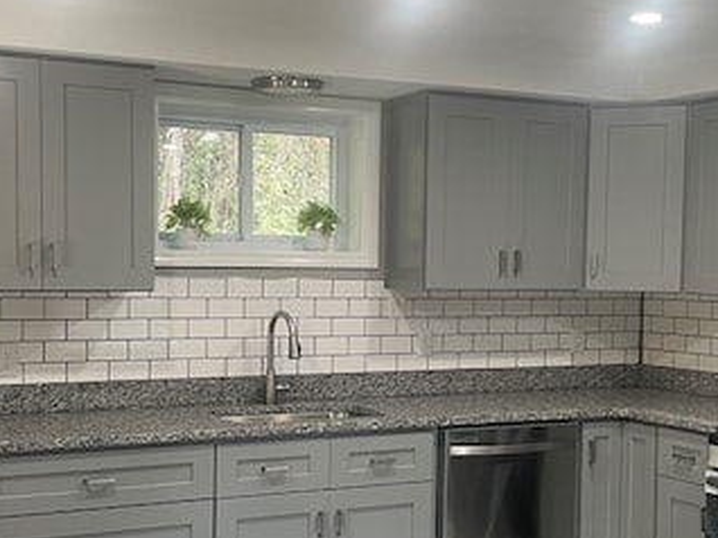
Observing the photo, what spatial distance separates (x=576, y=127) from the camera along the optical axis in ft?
15.3

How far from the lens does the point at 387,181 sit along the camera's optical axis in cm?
462

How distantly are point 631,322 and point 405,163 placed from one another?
1.51 m

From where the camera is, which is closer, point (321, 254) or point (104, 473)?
point (104, 473)

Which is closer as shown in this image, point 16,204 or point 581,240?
point 16,204

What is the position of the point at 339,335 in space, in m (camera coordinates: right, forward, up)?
(-0.08, 4.57, -0.28)

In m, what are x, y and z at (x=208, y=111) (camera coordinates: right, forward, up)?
(-0.60, 4.36, 0.63)

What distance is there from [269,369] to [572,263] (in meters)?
1.40

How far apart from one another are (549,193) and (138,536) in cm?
225

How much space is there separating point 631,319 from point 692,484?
1.28 meters

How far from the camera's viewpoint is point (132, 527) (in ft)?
11.5

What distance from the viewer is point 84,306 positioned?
13.3ft

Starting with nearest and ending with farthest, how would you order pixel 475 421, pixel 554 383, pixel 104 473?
pixel 104 473 → pixel 475 421 → pixel 554 383

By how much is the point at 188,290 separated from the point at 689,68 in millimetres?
2198

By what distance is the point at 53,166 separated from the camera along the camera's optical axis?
369 cm

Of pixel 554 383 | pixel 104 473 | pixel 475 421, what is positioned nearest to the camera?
pixel 104 473

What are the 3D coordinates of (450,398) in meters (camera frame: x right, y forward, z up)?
(0.39, 4.63, -0.56)

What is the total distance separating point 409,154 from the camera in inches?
176

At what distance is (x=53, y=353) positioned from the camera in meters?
3.99

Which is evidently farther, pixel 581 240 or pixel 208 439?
pixel 581 240

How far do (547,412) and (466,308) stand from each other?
0.76 meters

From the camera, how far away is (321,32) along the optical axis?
3938 mm

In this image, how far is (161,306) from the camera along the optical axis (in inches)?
166
